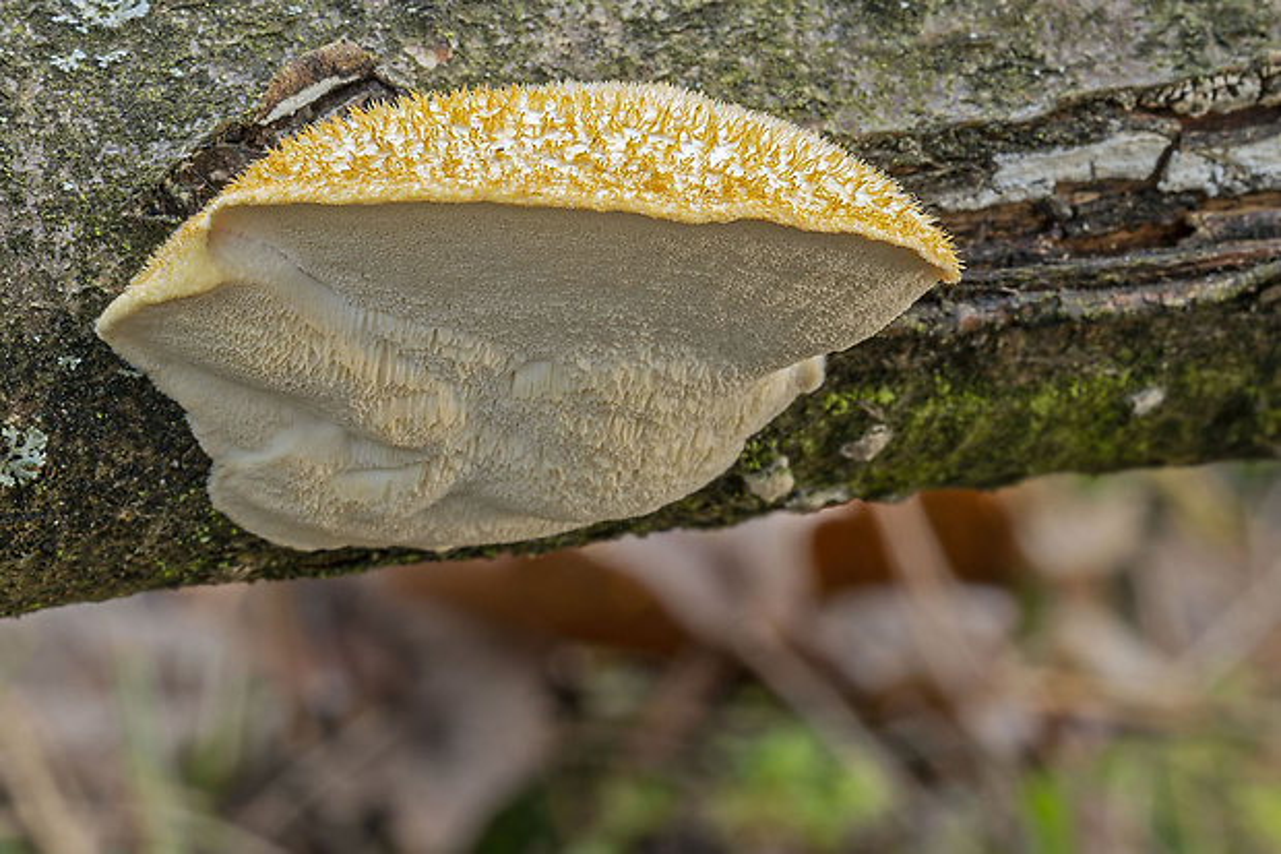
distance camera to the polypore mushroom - 11.3 cm
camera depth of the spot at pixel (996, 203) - 14.1 cm
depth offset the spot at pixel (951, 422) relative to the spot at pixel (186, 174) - 2.8 cm
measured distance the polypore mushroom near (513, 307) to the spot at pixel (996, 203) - 4.8 cm
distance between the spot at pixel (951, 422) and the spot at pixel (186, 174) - 7.0 cm
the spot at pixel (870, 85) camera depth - 13.9 cm
